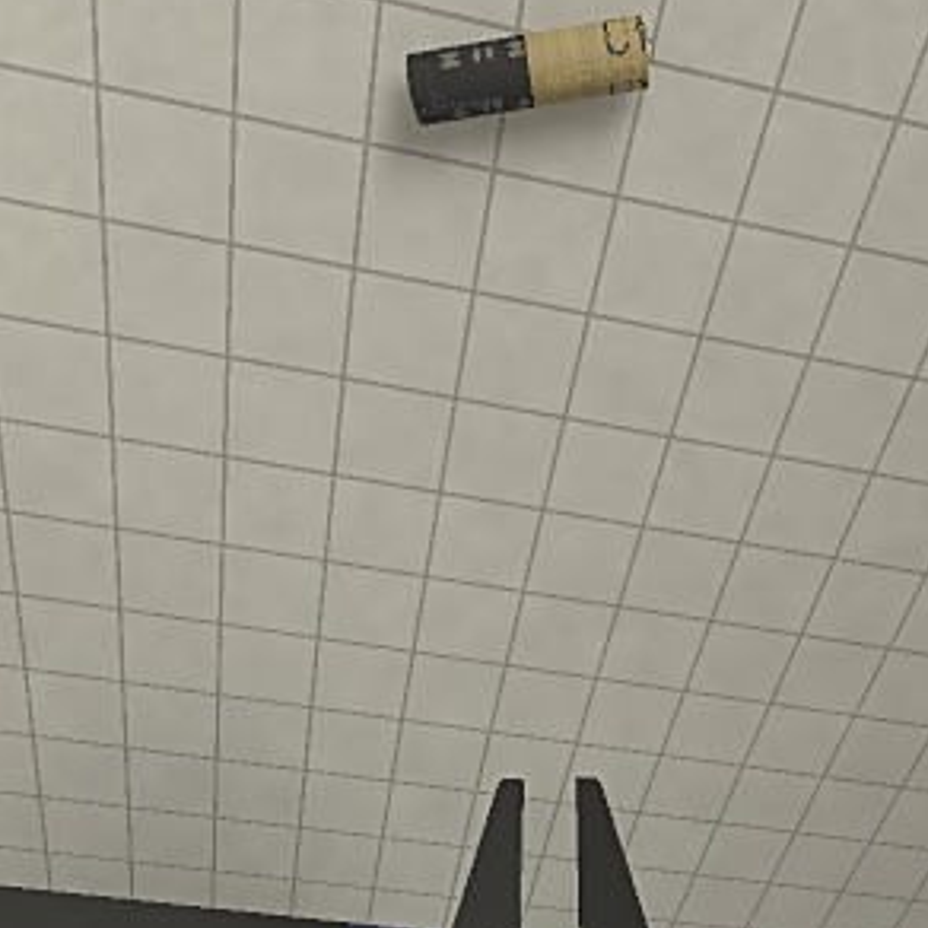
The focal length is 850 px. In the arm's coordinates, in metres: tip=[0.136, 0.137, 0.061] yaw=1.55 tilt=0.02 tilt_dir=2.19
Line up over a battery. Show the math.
Battery: pixel (529, 71)
Going straight down, the gripper lands at: (543, 424)
Offset right in the image ≈ -0.003 m
Offset up in the image ≈ 0.088 m
Image right, in the arm's axes = (cos(yaw), sin(yaw)) = (cos(1.55), sin(1.55)) = (0.021, 1.000)
Image up, in the arm's axes = (-sin(yaw), cos(yaw)) = (-1.000, 0.021)
Move = offset right · image right + offset up · image up = -0.003 · (0.021, 1.000) + 0.088 · (-1.000, 0.021) = (-0.088, -0.001) m
Target = tip + move = (0.136, 0.137) + (-0.088, -0.001) = (0.048, 0.136) m
Distance to move = √((-0.088)² + (-0.001)²) = 0.088 m
Lined up before moving (within 0.02 m)? 0.088 ≥ 0.02, so no
